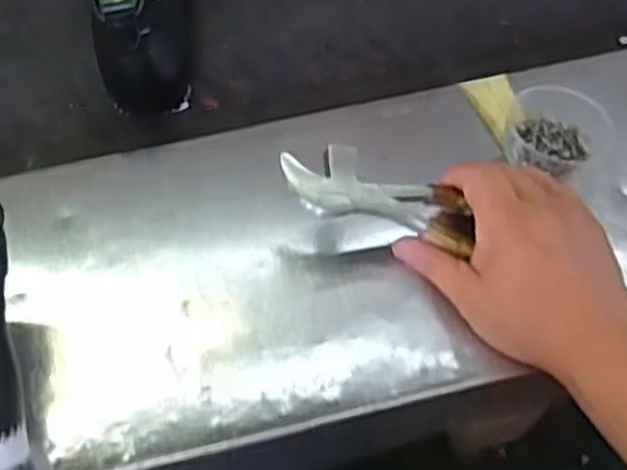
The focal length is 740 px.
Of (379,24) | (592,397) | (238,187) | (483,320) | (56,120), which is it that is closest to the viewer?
(592,397)

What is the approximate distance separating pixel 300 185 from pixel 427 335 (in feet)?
0.39

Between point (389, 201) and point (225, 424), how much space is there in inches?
6.41

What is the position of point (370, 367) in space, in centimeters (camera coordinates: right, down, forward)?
(3.1, 7.8, 44.5)

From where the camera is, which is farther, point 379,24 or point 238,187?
point 379,24

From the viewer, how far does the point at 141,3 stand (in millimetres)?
503

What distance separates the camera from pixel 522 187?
0.45m

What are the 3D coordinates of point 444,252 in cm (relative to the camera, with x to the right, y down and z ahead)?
(7.7, 1.0, 46.3)

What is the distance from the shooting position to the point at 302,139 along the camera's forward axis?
1.797 ft

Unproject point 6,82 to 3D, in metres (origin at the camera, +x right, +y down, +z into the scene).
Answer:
(-0.267, -0.133, 0.612)

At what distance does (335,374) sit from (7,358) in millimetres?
187

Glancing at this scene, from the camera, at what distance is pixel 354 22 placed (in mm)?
669

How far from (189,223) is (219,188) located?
3.6 cm

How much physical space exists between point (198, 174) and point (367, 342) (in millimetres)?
168

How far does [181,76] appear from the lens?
0.59 metres

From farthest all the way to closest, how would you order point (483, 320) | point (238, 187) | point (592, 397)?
point (238, 187), point (483, 320), point (592, 397)

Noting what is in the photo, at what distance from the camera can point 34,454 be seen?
0.41 metres

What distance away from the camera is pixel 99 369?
0.44m

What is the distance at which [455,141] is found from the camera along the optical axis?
542mm

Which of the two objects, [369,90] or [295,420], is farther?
[369,90]

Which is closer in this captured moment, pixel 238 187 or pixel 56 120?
pixel 238 187

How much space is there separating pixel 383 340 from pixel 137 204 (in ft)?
0.61

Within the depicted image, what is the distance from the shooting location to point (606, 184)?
20.85 inches
